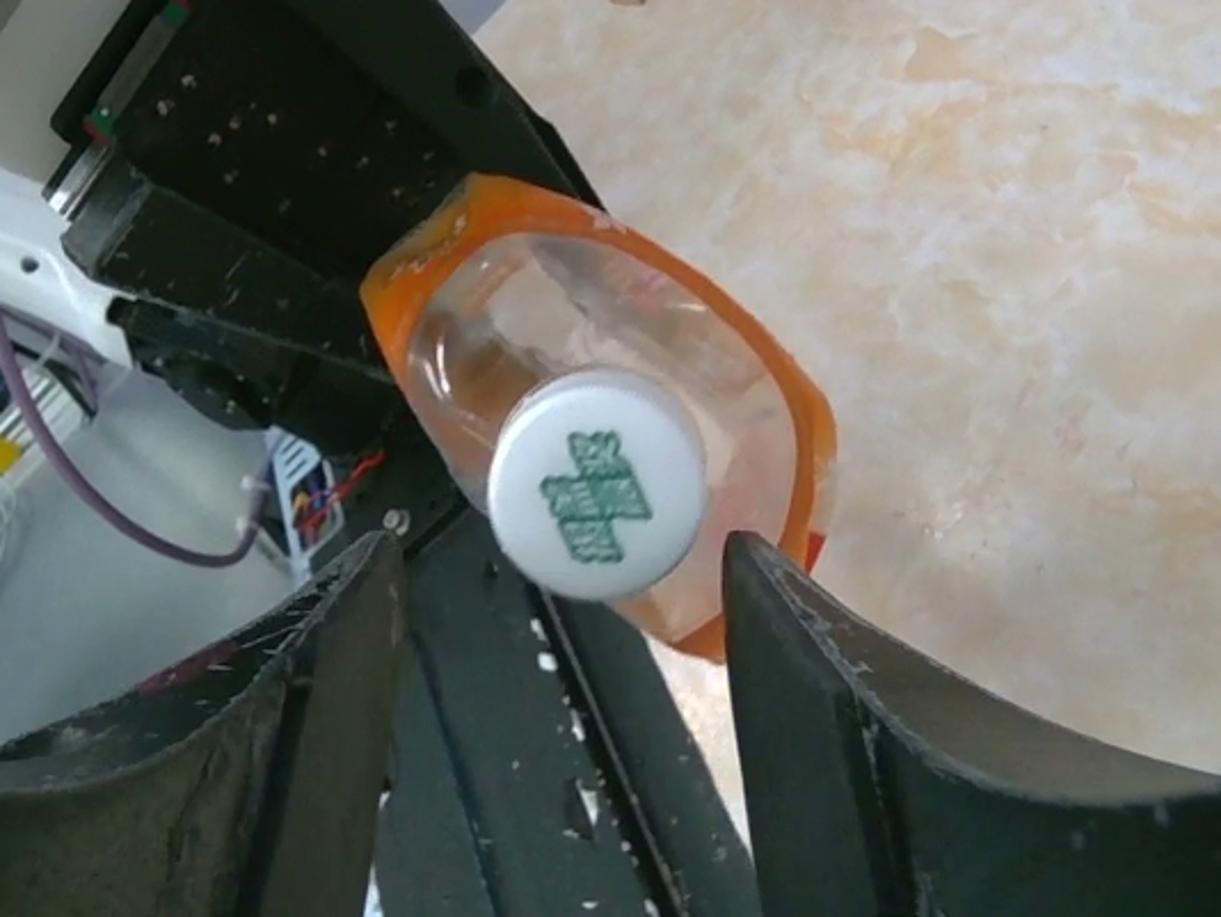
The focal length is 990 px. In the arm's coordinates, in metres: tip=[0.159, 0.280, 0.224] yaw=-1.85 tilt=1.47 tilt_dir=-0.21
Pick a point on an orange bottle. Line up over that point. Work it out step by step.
Orange bottle: pixel (627, 419)
Spot straight below the gripper: (564, 552)
Offset right in the image ≈ 0.022 m
Offset up in the image ≈ 0.007 m
Image right, in the arm's axes = (cos(yaw), sin(yaw)) = (cos(-1.85), sin(-1.85)) = (-0.276, -0.961)
Image up, in the arm's axes = (-sin(yaw), cos(yaw)) = (0.961, -0.276)
Move = offset right × image right + offset up × image up = 0.022 × (-0.276, -0.961) + 0.007 × (0.961, -0.276) = (0.001, -0.023) m
New position = tip + move = (0.159, 0.280) + (0.001, -0.023) = (0.160, 0.257) m
Length of the move = √(0.001² + (-0.023)²) = 0.023 m
Lined up to begin with (within 0.02 m)? 0.023 ≥ 0.02, so no
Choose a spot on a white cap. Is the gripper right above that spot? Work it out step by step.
White cap: pixel (600, 490)
Spot straight below the gripper: (564, 552)
Offset right in the image ≈ 0.017 m
Offset up in the image ≈ -0.001 m
Image right, in the arm's axes = (cos(yaw), sin(yaw)) = (cos(-1.85), sin(-1.85)) = (-0.276, -0.961)
Image up, in the arm's axes = (-sin(yaw), cos(yaw)) = (0.961, -0.276)
Move = offset right × image right + offset up × image up = 0.017 × (-0.276, -0.961) + (-0.001) × (0.961, -0.276) = (-0.006, -0.016) m
New position = tip + move = (0.159, 0.280) + (-0.006, -0.016) = (0.153, 0.264) m
Length of the move = √((-0.006)² + (-0.016)²) = 0.017 m
Lined up (within 0.02 m)? 0.017 < 0.02, so yes
